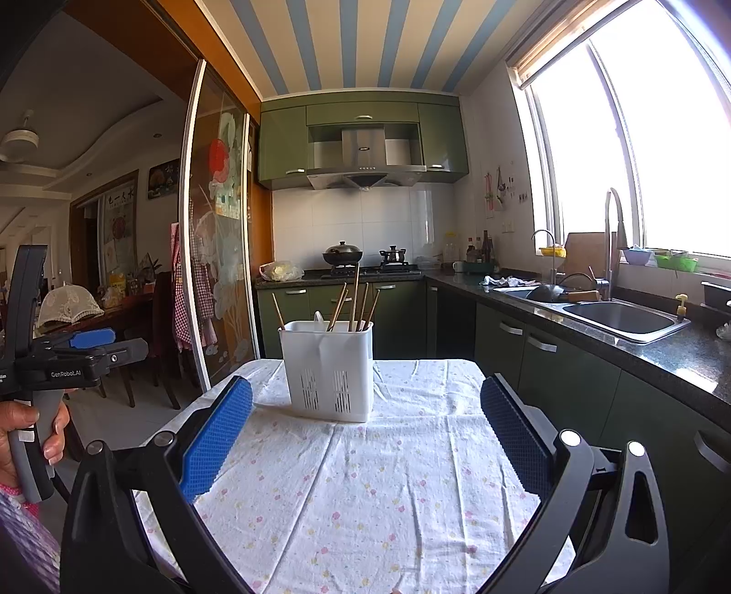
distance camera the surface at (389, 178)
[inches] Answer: ~87.4 in
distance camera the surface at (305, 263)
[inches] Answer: ~101.4 in
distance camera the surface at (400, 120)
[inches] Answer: ~78.7 in
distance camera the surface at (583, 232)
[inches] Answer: ~41.0 in
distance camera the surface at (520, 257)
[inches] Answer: ~64.9 in
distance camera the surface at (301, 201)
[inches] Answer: ~97.6 in
